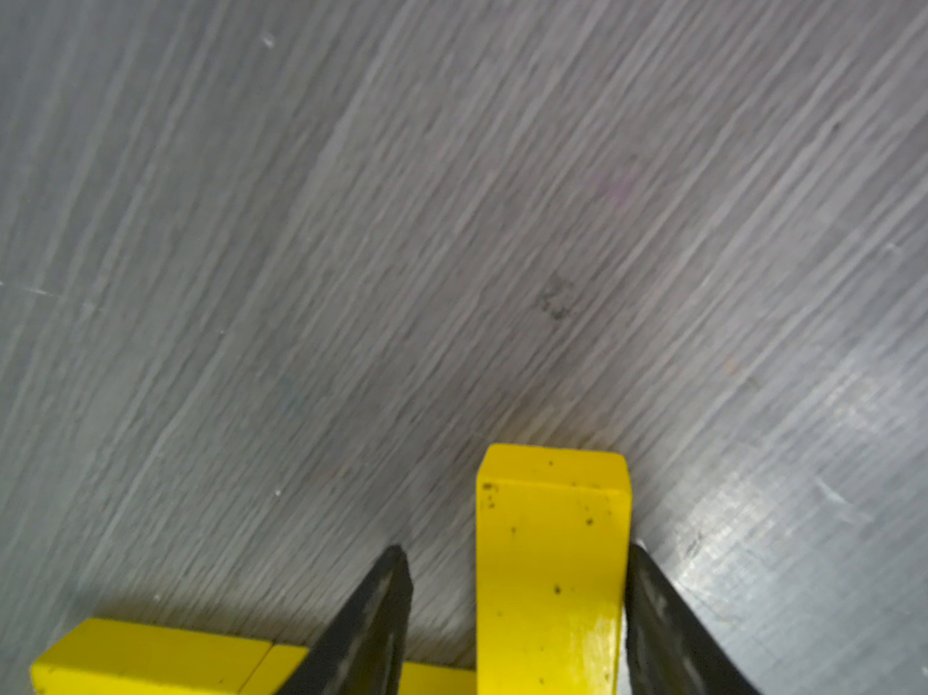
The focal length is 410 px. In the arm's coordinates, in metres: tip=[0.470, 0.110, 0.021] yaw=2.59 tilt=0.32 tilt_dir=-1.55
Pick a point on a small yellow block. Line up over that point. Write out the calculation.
Small yellow block: pixel (553, 496)
Going straight down, the gripper lands at: (527, 564)
Error right in the image ~ 0.007 m
Error up in the image ~ 0.025 m
Image right, in the arm's axes = (cos(yaw), sin(yaw)) = (cos(2.59), sin(2.59)) = (-0.852, 0.524)
Image up, in the arm's axes = (-sin(yaw), cos(yaw)) = (-0.524, -0.852)
Move = error right * image right + error up * image up = 0.007 * (-0.852, 0.524) + 0.025 * (-0.524, -0.852) = (-0.019, -0.018) m
New position = tip + move = (0.470, 0.110) + (-0.019, -0.018) = (0.451, 0.092) m
Distance to move = sqrt((-0.019)**2 + (-0.018)**2) = 0.026 m
Lined up before the move (within 0.02 m)? 0.026 >= 0.02, so no
